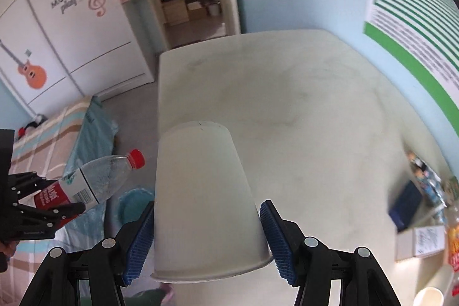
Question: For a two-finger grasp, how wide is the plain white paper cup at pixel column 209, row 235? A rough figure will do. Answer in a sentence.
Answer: Side to side, the width of the plain white paper cup at pixel column 209, row 235 is about 6 cm.

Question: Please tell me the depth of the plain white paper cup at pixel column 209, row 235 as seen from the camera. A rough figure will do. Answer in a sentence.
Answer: The plain white paper cup at pixel column 209, row 235 sits 8 cm from the camera.

